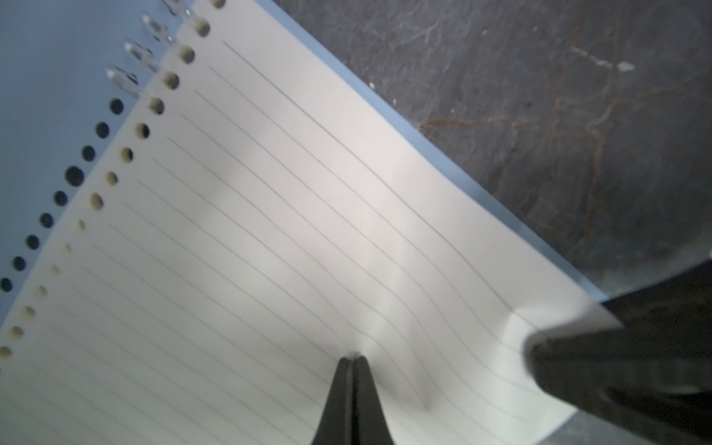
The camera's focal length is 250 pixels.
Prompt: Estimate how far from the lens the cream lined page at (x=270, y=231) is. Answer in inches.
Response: Roughly 3.5 inches from the viewpoint.

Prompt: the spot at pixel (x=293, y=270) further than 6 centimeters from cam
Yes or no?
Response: yes

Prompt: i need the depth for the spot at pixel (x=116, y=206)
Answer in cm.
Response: Estimated at 8.9 centimeters.

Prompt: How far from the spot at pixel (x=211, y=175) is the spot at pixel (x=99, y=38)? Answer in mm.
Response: About 55 millimeters apart.

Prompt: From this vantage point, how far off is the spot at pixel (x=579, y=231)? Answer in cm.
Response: Roughly 9.7 centimeters.

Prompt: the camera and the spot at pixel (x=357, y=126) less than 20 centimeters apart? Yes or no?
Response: yes

